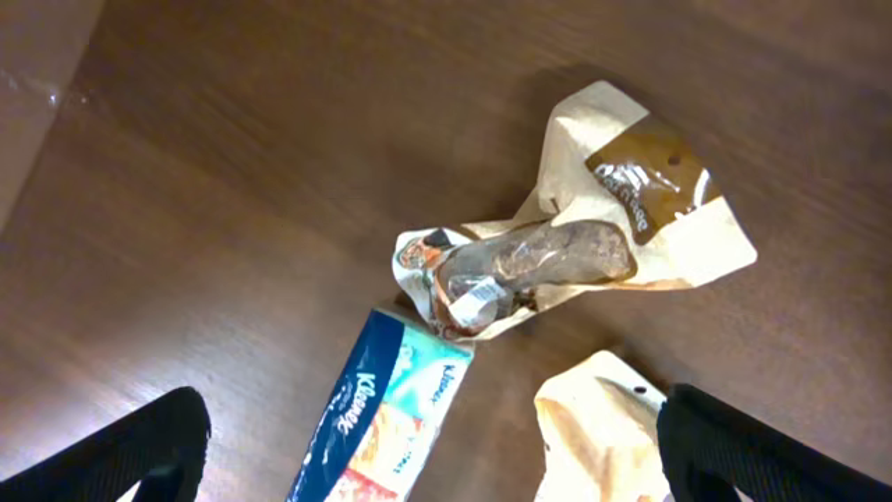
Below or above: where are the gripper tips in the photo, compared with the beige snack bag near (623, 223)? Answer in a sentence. The gripper tips appear below the beige snack bag near (623, 223) in the photo.
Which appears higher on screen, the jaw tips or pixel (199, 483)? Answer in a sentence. The jaw tips are higher in the camera image.
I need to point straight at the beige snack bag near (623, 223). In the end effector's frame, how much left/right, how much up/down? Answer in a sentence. Move 111 mm to the right and 37 mm down.
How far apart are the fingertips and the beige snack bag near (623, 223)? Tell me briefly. 225 mm away.
